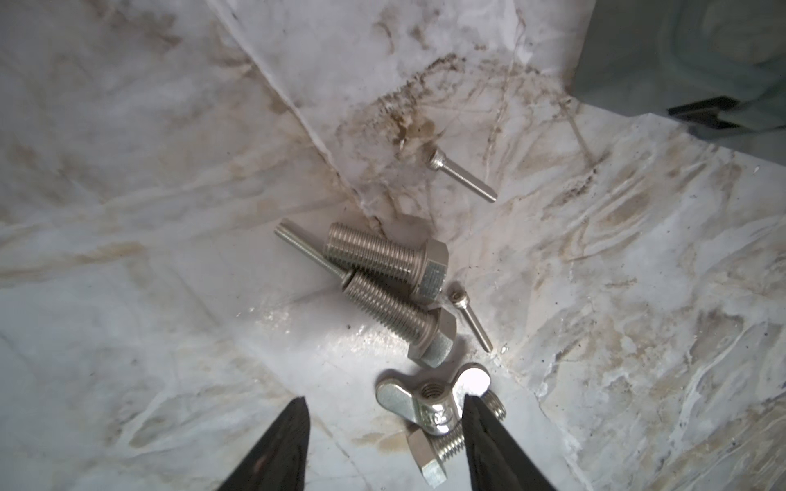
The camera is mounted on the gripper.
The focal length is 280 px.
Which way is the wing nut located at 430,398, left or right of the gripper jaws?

right

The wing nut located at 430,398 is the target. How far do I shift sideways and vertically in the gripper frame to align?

2.1 cm right / 3.0 cm down

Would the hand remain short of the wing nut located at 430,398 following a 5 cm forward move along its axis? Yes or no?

No

